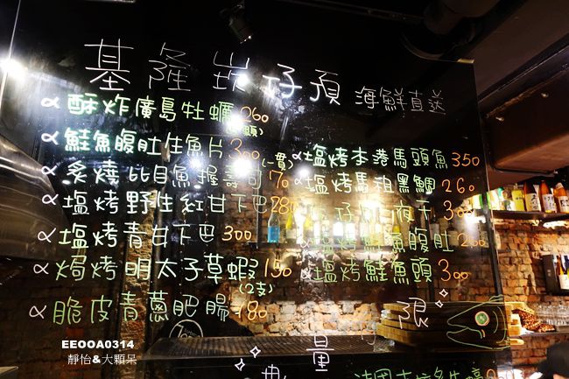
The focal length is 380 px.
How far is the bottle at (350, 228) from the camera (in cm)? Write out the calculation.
Endpoints: (351, 216), (354, 241)
Real size ≈ 19.9 cm
Apparent size = √((354 - 351)² + (241 - 216)²) = 25 px
Distance from the camera = focal length × real size / apparent size = 380 × 19.9 / 25 = 302.5 cm
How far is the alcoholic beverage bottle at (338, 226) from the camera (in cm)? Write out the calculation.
Endpoints: (338, 210), (338, 242)
Real size ≈ 25.7 cm
Apparent size = 242 - 210 = 32 px
Distance from the camera = focal length × real size / apparent size = 380 × 25.7 / 32 = 305.2 cm
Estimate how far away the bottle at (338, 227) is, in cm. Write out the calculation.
Endpoints: (338, 209), (338, 242)
Real size ≈ 26.4 cm
Apparent size = 242 - 209 = 33 px
Distance from the camera = focal length × real size / apparent size = 380 × 26.4 / 33 = 304.0 cm
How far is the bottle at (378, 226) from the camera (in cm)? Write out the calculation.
Endpoints: (378, 207), (378, 246)
Real size ≈ 31.6 cm
Apparent size = 246 - 207 = 39 px
Distance from the camera = focal length × real size / apparent size = 380 × 31.6 / 39 = 307.9 cm
